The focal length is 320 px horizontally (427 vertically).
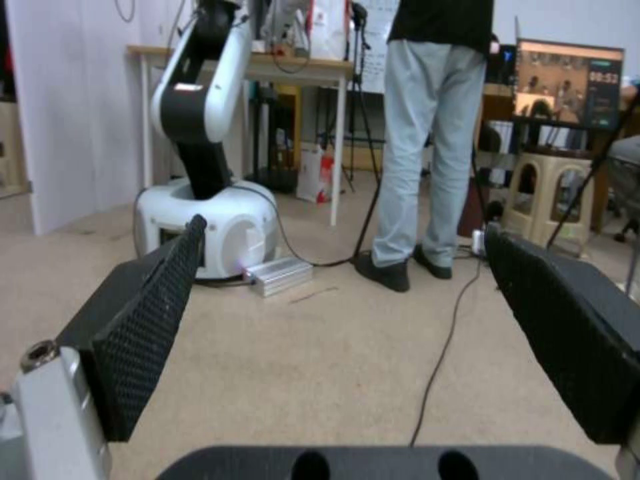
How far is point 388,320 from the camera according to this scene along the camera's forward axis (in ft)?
3.448

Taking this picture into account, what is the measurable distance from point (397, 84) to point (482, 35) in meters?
0.314

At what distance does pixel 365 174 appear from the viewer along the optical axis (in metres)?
3.470

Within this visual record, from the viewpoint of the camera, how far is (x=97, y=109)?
65.52 inches

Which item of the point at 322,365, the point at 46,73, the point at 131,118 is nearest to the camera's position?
the point at 322,365

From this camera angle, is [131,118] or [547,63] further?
[131,118]

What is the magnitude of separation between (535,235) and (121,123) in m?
2.297

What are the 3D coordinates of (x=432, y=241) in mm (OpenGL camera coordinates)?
(469, 2, -1354)

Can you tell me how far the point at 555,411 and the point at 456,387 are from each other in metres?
0.221

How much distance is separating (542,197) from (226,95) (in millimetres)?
1559

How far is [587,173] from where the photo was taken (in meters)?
1.605

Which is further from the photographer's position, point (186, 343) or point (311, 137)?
point (311, 137)

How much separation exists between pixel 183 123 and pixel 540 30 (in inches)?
144.96

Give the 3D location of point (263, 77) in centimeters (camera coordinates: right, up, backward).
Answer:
(-34.5, 74.9, -196.7)

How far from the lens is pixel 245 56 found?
46.95 inches

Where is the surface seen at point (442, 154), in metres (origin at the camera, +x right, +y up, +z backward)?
(0.482, 0.259, -1.273)

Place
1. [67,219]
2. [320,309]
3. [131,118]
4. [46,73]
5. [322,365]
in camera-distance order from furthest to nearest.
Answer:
[131,118]
[67,219]
[46,73]
[320,309]
[322,365]

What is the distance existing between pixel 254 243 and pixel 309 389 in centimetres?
53.8

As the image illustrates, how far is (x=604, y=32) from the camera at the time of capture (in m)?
3.151

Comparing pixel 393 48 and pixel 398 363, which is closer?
pixel 398 363

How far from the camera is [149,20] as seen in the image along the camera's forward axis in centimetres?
189.1

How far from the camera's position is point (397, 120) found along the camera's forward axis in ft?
3.817

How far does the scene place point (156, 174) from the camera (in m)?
2.199
